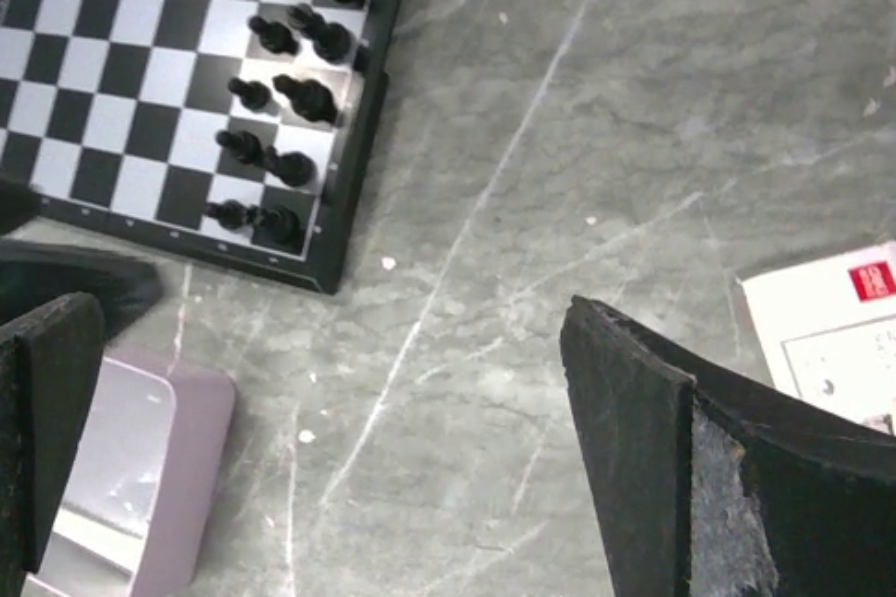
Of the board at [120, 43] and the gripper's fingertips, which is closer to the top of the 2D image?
The board at [120, 43].
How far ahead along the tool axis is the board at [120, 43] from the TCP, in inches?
11.6 inches.
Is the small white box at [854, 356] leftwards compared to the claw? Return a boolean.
False
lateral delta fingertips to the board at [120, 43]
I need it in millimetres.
Left: 135 millimetres.
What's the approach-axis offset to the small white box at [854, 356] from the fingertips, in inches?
2.4 inches.
